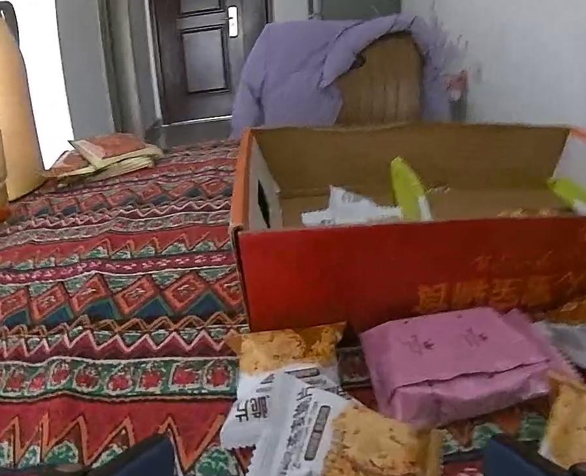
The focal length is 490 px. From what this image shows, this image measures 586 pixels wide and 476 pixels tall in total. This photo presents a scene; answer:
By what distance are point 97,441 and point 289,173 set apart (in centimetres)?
30.5

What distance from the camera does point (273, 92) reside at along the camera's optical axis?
121.8 cm

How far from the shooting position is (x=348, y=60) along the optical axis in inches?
46.73

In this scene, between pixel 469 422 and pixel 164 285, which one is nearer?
pixel 469 422

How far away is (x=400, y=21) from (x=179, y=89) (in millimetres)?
3804

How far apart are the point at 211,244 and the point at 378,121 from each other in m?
0.958

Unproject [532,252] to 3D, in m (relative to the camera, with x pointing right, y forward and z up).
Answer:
(0.127, 0.238, -0.004)

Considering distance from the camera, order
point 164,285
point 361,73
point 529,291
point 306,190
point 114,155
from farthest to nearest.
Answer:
1. point 361,73
2. point 114,155
3. point 306,190
4. point 164,285
5. point 529,291

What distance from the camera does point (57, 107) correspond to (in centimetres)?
249.8

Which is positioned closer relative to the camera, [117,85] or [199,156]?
[199,156]

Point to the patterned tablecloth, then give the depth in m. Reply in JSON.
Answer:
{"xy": [29, 328], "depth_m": 0.295}

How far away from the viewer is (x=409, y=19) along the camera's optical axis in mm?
1157

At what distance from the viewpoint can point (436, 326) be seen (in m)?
0.235

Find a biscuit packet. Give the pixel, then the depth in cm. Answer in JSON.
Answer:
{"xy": [345, 465], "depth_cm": 14.8}

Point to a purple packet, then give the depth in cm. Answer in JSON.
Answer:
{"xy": [455, 367], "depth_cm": 20.2}

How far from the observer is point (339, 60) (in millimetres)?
1188

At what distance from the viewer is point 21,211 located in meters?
0.524

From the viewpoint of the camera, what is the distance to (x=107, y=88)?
3243mm

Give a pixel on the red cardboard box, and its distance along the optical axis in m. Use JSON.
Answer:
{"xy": [439, 276], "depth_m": 0.241}

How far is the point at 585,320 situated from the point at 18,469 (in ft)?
0.976

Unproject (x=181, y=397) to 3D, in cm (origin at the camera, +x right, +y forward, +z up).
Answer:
(-5.7, 22.7, -7.7)
